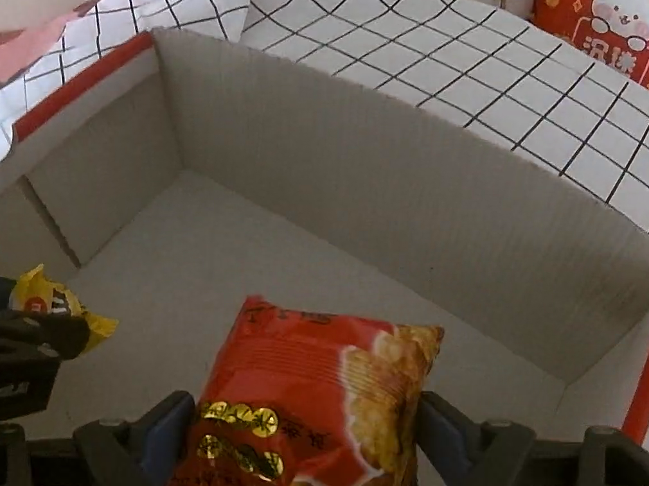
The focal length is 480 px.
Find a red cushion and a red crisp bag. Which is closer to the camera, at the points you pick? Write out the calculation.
Red cushion: pixel (611, 0), depth ≈ 59.6 cm
Red crisp bag: pixel (301, 434), depth ≈ 11.0 cm
Depths: 11.0 < 59.6
Closer to the camera: red crisp bag
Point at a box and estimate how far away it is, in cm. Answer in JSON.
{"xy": [193, 174], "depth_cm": 29.6}
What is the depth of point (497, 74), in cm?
34.7
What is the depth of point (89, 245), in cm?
26.2
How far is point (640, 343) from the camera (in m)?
0.14
